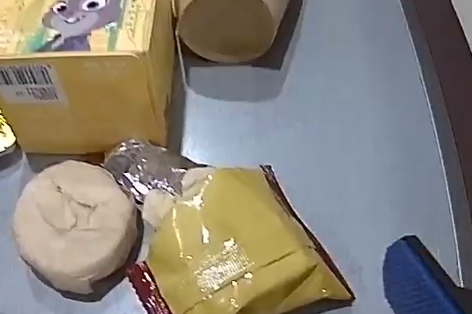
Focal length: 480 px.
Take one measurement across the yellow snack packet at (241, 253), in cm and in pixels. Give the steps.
Actual size ~ 7.1 cm
Endpoints: (147, 312), (299, 218)
Apparent size = sqrt((299 - 147)**2 + (312 - 218)**2) = 179 px
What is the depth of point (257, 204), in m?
0.18
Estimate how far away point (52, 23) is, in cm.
18.6
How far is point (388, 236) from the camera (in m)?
0.20
